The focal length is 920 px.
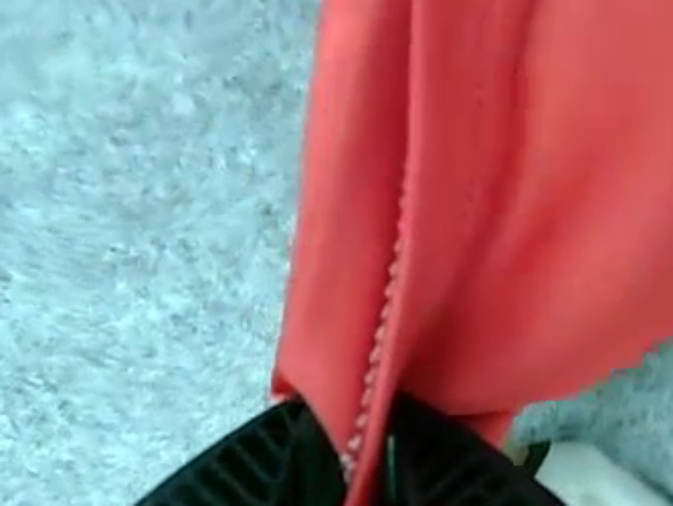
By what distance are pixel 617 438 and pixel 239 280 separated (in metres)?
0.096

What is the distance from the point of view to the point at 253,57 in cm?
17.0

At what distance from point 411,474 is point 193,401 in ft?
0.377

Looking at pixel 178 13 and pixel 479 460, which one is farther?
pixel 178 13

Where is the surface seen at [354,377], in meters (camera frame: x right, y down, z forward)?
(0.003, 0.018, 0.131)

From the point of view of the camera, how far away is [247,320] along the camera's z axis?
0.673 ft

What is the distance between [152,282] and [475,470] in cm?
10.7

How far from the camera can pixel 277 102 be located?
17.5cm

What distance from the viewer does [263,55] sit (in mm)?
170

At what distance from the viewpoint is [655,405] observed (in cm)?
20.9

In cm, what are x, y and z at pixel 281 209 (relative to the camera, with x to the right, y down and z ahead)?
(-1.1, -0.9, 18.8)

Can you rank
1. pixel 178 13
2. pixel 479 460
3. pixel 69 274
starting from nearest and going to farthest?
1. pixel 479 460
2. pixel 178 13
3. pixel 69 274

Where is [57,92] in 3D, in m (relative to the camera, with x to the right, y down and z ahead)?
(-0.051, -0.030, 0.174)

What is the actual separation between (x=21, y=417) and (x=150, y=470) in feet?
0.109

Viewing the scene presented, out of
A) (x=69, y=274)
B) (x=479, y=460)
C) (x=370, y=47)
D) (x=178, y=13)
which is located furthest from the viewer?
(x=69, y=274)

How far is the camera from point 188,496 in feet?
0.350

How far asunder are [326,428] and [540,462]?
0.310ft

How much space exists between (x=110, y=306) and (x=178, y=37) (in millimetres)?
64

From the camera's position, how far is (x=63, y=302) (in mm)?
202

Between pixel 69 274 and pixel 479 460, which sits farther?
pixel 69 274

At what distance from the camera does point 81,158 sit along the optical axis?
0.182m

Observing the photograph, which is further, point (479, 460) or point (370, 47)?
point (370, 47)

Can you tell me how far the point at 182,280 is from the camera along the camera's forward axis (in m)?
0.198
